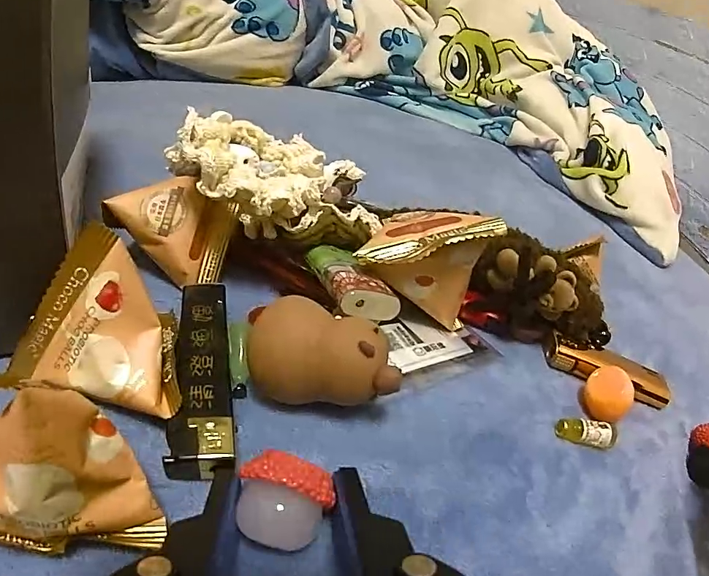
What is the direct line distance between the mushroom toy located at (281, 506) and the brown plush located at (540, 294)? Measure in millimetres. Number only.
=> 138
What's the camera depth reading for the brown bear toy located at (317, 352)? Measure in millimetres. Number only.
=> 127
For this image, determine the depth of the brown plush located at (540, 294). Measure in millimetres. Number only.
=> 181
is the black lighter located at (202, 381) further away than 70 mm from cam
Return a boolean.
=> True
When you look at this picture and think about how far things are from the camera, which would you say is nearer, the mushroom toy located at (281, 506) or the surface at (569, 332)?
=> mushroom toy located at (281, 506)
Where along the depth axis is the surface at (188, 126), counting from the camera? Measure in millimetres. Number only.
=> 153
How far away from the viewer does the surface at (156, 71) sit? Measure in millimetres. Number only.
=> 545
